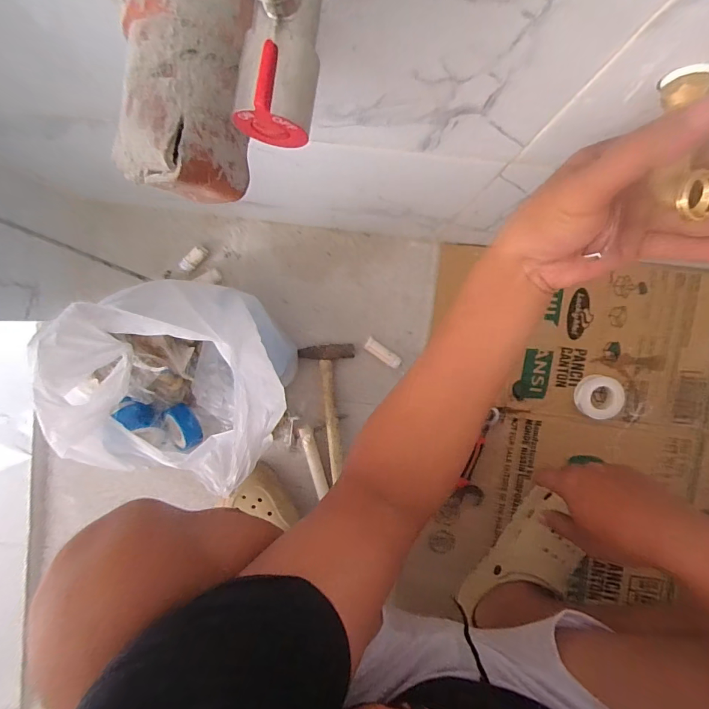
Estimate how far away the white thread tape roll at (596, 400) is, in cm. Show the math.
Edge pixels: (573, 397), (626, 397)
Real span ~ 8.3 cm
Apparent span = 626 - 573 = 53 px
Focal length ~ 390 px
Depth = focal length * real span / apparent span = 390 * 8.3 / 53 = 61.1 cm
